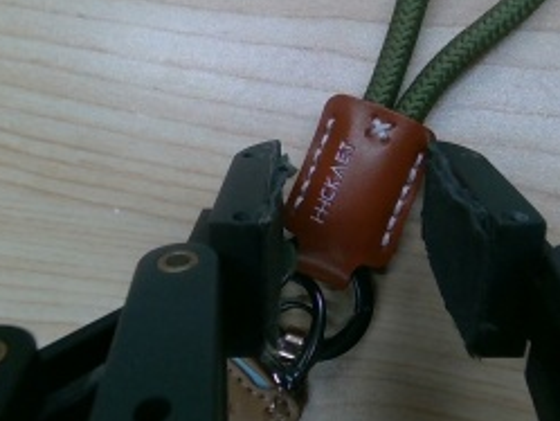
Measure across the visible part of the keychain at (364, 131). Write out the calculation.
True size ~ 2.5 cm
Edges: (324, 109), (424, 165)
Apparent size = sqrt((424 - 324)**2 + (165 - 109)**2) = 115 px
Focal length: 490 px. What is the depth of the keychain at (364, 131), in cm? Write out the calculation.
Distance = focal length * true size / apparent size = 490 * 2.5 / 115 = 10.7 cm
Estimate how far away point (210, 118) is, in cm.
12.2
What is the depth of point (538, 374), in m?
0.069
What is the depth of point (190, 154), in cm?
12.2
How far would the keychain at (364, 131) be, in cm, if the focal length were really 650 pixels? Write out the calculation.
Distance = focal length * true size / apparent size = 650 * 2.5 / 115 = 14.1 cm
